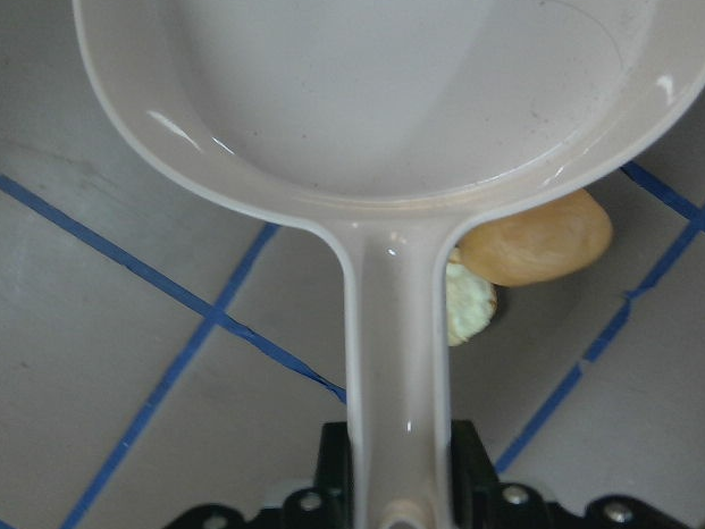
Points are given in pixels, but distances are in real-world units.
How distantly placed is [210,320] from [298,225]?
0.739 ft

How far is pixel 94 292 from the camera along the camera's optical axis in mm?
373

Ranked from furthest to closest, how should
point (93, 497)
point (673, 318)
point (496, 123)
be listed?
point (93, 497) > point (673, 318) > point (496, 123)

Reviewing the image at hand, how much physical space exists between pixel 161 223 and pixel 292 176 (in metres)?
0.171

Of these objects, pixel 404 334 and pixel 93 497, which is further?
pixel 93 497

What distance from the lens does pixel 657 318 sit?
1.194ft

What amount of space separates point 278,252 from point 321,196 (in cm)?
14.8

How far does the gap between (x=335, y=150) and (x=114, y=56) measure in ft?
0.299

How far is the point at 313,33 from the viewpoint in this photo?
23.0 cm

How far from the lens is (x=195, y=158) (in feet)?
0.678

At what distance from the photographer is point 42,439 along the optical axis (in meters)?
0.394

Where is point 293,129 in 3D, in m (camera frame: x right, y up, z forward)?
(-0.026, 0.059, 0.230)

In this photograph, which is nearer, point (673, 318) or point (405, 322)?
point (405, 322)

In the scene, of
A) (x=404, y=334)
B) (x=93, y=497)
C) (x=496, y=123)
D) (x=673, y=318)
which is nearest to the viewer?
(x=404, y=334)

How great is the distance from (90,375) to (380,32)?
31.2 cm

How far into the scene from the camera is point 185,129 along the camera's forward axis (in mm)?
217

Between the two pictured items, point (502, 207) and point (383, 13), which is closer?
point (502, 207)

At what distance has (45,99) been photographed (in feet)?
1.152

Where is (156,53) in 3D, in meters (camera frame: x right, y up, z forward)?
(-0.079, 0.085, 0.214)

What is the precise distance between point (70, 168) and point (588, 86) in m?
0.321

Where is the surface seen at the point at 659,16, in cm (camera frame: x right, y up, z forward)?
(11.6, 9.4, 19.7)

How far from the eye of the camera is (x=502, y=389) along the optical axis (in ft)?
1.235

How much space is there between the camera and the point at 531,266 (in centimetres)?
30.2
